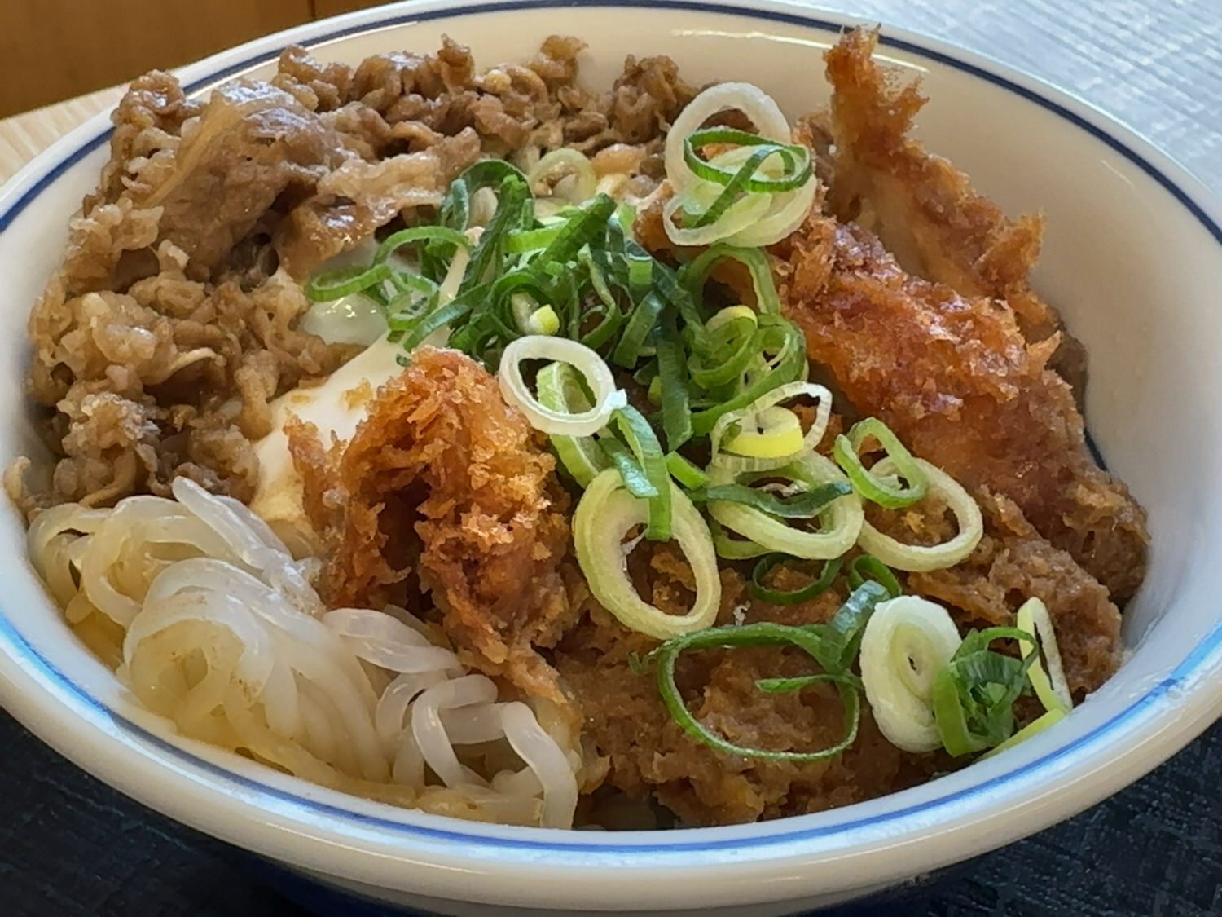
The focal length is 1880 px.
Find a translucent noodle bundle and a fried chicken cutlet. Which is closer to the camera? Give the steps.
Translucent noodle bundle: at (297, 664), depth ~ 21.1 cm
Fried chicken cutlet: at (962, 390), depth ~ 23.7 cm
Depths: 21.1 < 23.7
Answer: translucent noodle bundle
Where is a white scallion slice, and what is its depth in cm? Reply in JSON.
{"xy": [613, 557], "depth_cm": 22.2}
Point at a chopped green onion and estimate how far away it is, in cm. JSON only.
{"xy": [752, 638], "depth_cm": 21.8}
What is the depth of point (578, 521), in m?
0.223
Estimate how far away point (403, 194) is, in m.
0.274
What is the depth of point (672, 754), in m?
0.214
